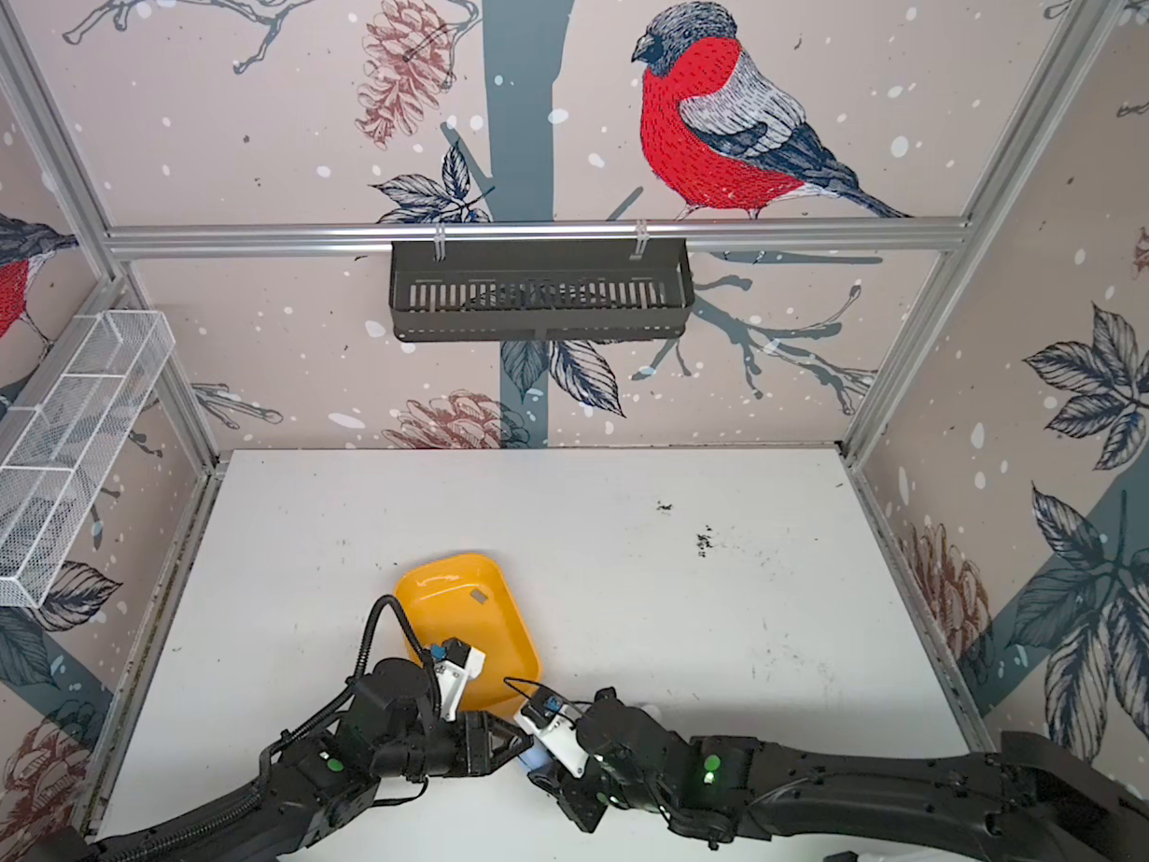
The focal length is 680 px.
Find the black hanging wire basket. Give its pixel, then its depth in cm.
(538, 290), 105.8 cm
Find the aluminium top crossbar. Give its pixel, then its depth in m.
(90, 238), 0.926 m
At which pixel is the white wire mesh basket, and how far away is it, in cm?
(10, 532), 72.6 cm
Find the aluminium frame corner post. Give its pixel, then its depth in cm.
(21, 77), 77.7 cm
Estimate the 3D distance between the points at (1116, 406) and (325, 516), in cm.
104.3
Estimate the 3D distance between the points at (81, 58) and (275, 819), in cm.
86.3
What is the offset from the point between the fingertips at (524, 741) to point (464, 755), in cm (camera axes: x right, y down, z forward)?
-6.5, -1.5, -8.4
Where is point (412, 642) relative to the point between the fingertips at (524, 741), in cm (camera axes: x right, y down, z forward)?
-12.8, -11.8, -1.8
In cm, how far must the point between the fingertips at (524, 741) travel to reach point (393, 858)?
22.3
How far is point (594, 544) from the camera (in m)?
1.107
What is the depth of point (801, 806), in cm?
53.5
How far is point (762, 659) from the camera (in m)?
0.972
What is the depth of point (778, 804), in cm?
54.5
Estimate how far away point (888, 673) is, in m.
0.957
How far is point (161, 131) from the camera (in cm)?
85.6
